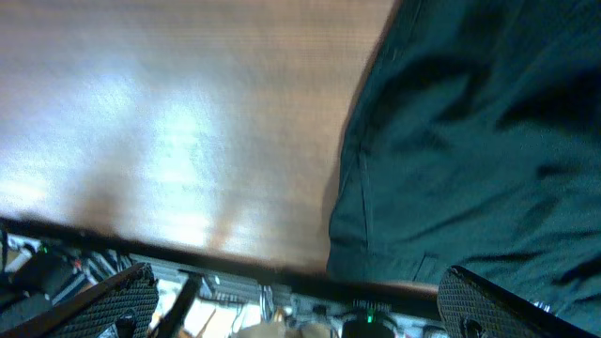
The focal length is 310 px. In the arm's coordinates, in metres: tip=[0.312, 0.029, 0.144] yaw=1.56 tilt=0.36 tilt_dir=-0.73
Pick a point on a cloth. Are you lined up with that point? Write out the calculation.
Cloth: at (470, 188)
Where the gripper would land: (352, 81)
Offset right in the image ≈ 0.099 m
Offset up in the image ≈ -0.072 m
Image right, in the arm's axes = (cos(yaw), sin(yaw)) = (cos(1.56), sin(1.56)) = (0.011, 1.000)
Image up, in the arm's axes = (-sin(yaw), cos(yaw)) = (-1.000, 0.011)
Move = offset right · image right + offset up · image up = 0.099 · (0.011, 1.000) + (-0.072) · (-1.000, 0.011) = (0.073, 0.098) m
Goal = tip + move = (0.312, 0.029) + (0.073, 0.098) = (0.385, 0.127) m
Distance to move = √(0.073² + 0.098²) = 0.122 m
Lined up (within 0.02 m)? 0.122 ≥ 0.02, so no
